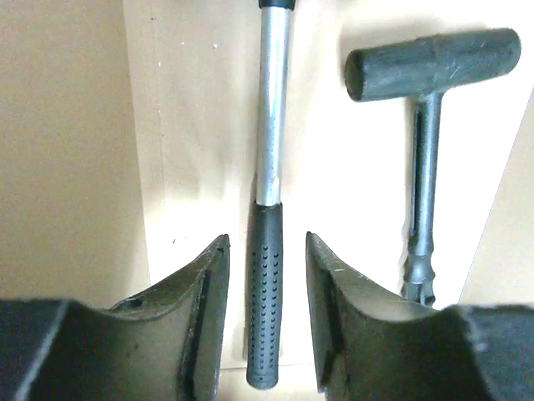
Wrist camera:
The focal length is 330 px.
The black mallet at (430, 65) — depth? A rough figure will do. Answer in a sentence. The camera is separated from the black mallet at (430, 65) by 135 mm.
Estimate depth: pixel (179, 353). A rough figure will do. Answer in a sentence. The camera is separated from pixel (179, 353) by 64 mm.
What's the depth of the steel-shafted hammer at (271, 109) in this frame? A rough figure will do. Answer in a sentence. By my estimate, the steel-shafted hammer at (271, 109) is 150 mm from the camera.
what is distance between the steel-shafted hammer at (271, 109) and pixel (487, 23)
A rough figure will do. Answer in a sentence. A string stretched from the steel-shafted hammer at (271, 109) to pixel (487, 23) would measure 110 mm.
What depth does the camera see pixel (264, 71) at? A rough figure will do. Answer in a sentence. The camera sees pixel (264, 71) at a depth of 146 mm.
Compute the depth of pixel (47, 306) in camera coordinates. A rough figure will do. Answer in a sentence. The camera is separated from pixel (47, 306) by 34 mm.
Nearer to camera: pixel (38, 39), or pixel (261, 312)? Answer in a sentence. Between pixel (38, 39) and pixel (261, 312), the one more in the foreground is pixel (38, 39).
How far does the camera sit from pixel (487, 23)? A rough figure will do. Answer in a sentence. The camera's distance to pixel (487, 23) comes out to 152 mm.
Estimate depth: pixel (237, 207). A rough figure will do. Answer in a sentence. Pixel (237, 207) sits 178 mm from the camera.
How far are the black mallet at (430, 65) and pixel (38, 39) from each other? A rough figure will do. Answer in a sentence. Measured point to point, the black mallet at (430, 65) and pixel (38, 39) are 165 mm apart.
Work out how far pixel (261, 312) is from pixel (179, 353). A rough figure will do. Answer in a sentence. From pixel (261, 312) to pixel (179, 353) it is 124 mm.
